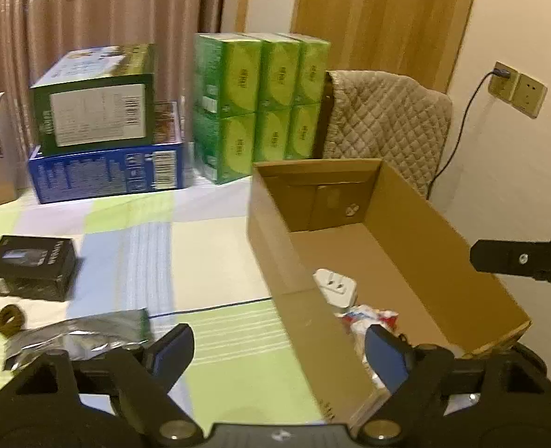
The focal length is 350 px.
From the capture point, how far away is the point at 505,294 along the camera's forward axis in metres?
0.32

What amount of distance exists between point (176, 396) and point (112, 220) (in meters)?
0.32

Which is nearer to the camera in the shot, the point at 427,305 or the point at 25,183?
the point at 427,305

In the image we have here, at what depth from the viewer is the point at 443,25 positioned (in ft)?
2.44

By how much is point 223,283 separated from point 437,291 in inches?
11.48

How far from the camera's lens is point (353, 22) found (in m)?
0.69

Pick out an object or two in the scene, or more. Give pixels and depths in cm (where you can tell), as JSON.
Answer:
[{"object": "red-and-white wrapper", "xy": [367, 316]}, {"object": "checked tablecloth", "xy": [141, 249], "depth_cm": 48.5}, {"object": "quilted chair cover", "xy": [384, 118], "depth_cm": 81.1}, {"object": "black carton", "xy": [31, 268], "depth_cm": 36.6}, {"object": "cardboard box", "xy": [271, 235], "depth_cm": 40.5}, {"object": "green box", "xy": [96, 99], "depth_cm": 46.1}]

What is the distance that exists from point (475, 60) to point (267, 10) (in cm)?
56.7

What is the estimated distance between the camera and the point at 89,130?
0.49 meters

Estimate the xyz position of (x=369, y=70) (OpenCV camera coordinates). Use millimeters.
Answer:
(227, -379, 776)

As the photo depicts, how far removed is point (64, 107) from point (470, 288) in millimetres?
626

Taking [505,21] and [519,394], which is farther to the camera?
[505,21]

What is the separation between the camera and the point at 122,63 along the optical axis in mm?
507

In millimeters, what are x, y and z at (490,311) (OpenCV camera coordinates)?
(252, 100, 346)

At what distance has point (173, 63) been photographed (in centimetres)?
135.3

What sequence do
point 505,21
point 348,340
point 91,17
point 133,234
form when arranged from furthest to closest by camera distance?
point 91,17
point 505,21
point 133,234
point 348,340

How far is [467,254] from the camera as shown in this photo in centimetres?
37.7

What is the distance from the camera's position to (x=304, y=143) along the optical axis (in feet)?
2.39
